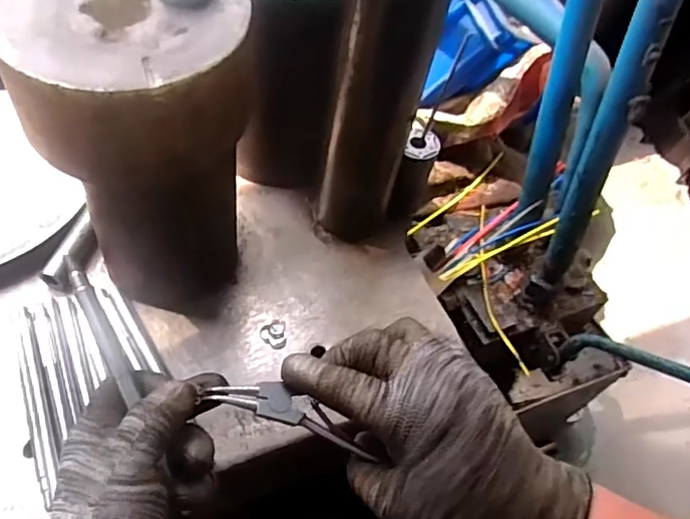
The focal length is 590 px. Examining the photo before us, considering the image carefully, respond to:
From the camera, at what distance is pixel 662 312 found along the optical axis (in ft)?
4.58

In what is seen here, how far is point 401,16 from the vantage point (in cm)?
39.6

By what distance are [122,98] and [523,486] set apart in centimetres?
28.5

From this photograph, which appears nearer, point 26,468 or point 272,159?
point 26,468

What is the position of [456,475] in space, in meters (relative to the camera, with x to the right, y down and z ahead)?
(0.056, 0.111, 0.298)

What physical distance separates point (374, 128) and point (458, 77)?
0.34 meters

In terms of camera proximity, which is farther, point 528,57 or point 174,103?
point 528,57

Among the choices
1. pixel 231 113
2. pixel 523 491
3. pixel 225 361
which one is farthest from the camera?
pixel 225 361

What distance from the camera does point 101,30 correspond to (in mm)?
331

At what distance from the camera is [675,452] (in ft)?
3.12

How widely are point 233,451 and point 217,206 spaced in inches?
7.06

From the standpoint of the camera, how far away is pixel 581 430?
3.093 feet

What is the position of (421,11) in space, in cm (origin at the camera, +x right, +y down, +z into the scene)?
(4.4, -14.9, 39.6)

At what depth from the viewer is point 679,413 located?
997 mm

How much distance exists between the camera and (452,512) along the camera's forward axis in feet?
0.98

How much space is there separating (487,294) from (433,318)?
14.8cm

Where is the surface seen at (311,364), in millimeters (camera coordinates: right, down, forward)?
(-20, 60, 327)

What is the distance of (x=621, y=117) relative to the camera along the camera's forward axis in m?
0.49

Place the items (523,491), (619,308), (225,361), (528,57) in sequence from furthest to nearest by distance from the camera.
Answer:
(619,308)
(528,57)
(225,361)
(523,491)

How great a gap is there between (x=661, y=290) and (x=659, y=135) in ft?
1.09

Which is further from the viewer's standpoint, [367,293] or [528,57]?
[528,57]

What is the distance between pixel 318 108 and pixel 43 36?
0.24 meters

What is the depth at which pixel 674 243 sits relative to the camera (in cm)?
134.4
